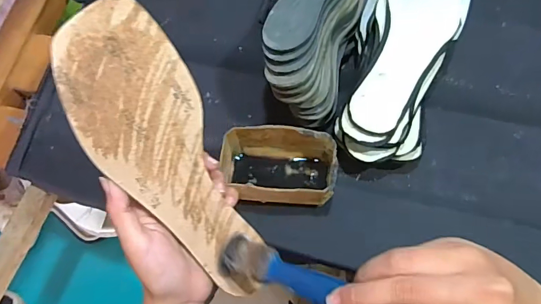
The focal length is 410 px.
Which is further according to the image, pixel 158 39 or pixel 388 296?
pixel 158 39

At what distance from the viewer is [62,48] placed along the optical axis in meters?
0.257

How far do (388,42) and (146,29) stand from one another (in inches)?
11.77

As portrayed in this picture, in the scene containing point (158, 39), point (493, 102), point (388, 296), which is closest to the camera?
point (388, 296)

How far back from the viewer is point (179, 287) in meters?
0.302

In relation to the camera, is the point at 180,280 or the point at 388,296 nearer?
the point at 388,296

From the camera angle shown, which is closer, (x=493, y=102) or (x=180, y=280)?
(x=180, y=280)

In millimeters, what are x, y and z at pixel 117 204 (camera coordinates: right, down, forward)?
(-106, 37, 284)

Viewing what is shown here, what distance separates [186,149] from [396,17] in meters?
0.318

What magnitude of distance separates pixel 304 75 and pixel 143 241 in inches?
9.09

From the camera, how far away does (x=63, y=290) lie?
75.6 cm

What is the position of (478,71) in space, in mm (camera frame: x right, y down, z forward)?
(284, -109, 554)

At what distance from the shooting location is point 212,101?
0.544 m

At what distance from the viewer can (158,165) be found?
0.976 ft

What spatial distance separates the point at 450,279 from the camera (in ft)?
0.667

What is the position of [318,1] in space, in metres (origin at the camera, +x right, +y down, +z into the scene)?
(0.050, -0.156, 0.429)

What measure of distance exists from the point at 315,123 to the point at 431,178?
155 millimetres

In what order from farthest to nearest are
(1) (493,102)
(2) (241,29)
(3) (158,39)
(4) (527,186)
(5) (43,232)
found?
(5) (43,232) > (2) (241,29) > (1) (493,102) > (4) (527,186) > (3) (158,39)

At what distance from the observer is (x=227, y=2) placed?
612 mm

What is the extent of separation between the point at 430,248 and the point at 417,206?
271 mm

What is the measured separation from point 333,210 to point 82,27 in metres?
0.329

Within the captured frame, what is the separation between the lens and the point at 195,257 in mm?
318

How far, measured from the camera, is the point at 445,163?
19.31 inches
